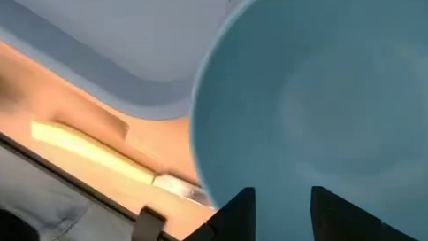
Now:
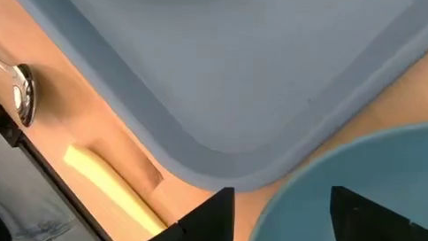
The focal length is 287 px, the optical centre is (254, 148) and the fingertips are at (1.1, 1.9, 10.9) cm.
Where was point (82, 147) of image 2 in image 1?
[45, 120]
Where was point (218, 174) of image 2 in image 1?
[166, 101]
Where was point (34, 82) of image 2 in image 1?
out of view
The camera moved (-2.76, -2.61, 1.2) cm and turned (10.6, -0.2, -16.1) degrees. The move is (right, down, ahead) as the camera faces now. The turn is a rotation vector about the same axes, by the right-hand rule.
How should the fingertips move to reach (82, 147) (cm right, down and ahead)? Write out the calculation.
In image 1: (45, 120)
Lens distortion: small
Without the rotation = (45, 120) rotated by (-10.6, 0.2, 16.1) degrees = (59, 117)
Disparity in y = 117 - 147 = -30 px
Pixels from centre = 117 - 148 = -31 px
Depth = (focal length * move down - pixels from centre * move ahead) / disparity = (287 * (-2.61) - (-31) * 1.2) / (-30) = (-749.07 - (-37.2)) / (-30) = -711.87 / (-30) = 23.7 cm
Right of the camera = (x - centre x) * depth / focal length = (82 - 254) * 23.7 / 287 = -14.2 cm
Down from the camera = (y - centre y) * depth / focal length = (147 - 148) * 23.7 / 287 = -0.1 cm
Offset = (right, down, depth) - fingertips = (-14.2, -0.1, 23.7) - (1.1, 1.9, 10.9) = (-15.3, -2.0, 12.8) cm
Between the fingers? no
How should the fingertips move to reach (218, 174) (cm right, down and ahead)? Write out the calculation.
In image 1: (166, 101)
Lens distortion: small
Without the rotation = (166, 101) rotated by (-10.6, 0.2, 16.1) degrees = (178, 132)
Disparity in y = 132 - 174 = -42 px
Pixels from centre = 132 - 148 = -16 px
Depth = (focal length * move down - pixels from centre * move ahead) / disparity = (287 * (-2.61) - (-16) * 1.2) / (-42) = (-749.07 - (-19.2)) / (-42) = -729.87 / (-42) = 17.4 cm
Right of the camera = (x - centre x) * depth / focal length = (218 - 254) * 17.4 / 287 = -2.2 cm
Down from the camera = (y - centre y) * depth / focal length = (174 - 148) * 17.4 / 287 = 1.6 cm
Offset = (right, down, depth) - fingertips = (-2.2, 1.6, 17.4) - (1.1, 1.9, 10.9) = (-3.3, -0.3, 6.5) cm
Between the fingers? no
